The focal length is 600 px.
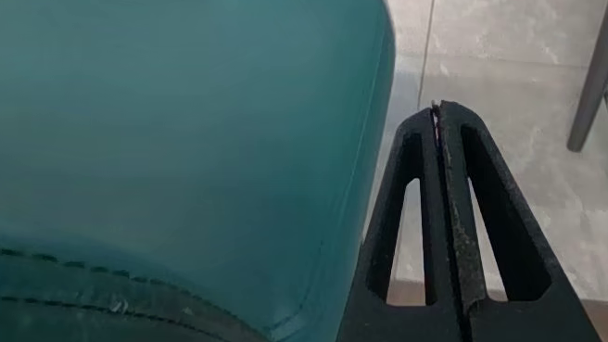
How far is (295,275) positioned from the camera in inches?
9.67

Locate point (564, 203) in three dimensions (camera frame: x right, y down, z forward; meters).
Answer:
(0.477, 0.060, 1.036)

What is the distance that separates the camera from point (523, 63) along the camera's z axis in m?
1.325

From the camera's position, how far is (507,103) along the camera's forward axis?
1.238 m

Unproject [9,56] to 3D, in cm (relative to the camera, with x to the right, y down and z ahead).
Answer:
(-16.2, -6.5, 35.8)

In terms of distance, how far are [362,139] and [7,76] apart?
0.194 m

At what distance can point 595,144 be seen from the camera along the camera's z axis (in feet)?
3.708

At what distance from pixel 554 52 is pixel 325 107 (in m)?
1.209

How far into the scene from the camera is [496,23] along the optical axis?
4.751 ft

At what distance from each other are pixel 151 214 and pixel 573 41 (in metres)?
1.353

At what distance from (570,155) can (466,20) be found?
0.510 m

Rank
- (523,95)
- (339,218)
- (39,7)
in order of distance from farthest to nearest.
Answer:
1. (523,95)
2. (39,7)
3. (339,218)

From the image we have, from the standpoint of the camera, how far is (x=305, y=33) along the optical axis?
0.360 metres

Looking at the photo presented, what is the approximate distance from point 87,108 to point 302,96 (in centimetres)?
10.9

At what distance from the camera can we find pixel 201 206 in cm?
27.0

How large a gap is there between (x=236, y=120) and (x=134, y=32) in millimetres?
105

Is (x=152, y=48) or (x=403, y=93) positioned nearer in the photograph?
(x=152, y=48)

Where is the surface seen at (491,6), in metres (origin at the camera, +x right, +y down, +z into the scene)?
(0.496, -0.436, 1.504)

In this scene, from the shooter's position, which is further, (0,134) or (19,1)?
(19,1)

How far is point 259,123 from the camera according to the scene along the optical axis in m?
0.306

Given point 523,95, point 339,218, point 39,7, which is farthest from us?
point 523,95

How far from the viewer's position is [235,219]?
0.264 m
